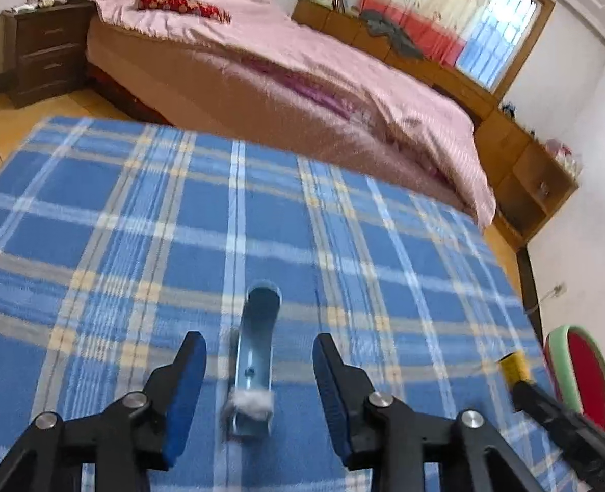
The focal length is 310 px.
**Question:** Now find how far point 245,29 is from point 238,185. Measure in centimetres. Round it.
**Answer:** 129

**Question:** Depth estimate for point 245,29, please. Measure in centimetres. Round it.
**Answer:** 113

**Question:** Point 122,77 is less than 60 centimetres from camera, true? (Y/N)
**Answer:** N.

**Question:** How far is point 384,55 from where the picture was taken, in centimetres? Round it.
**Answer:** 262

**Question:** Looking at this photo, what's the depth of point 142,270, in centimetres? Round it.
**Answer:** 16

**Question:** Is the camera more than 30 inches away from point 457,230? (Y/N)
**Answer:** N.

